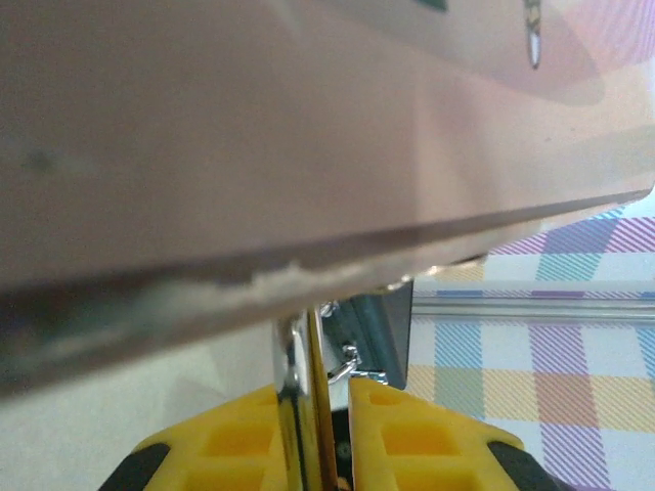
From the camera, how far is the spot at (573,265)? 66.9 cm
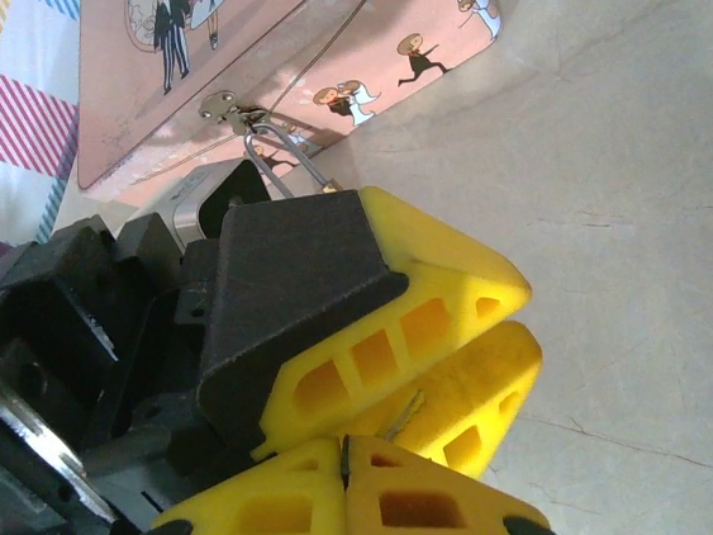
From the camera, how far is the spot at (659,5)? 20.2 cm
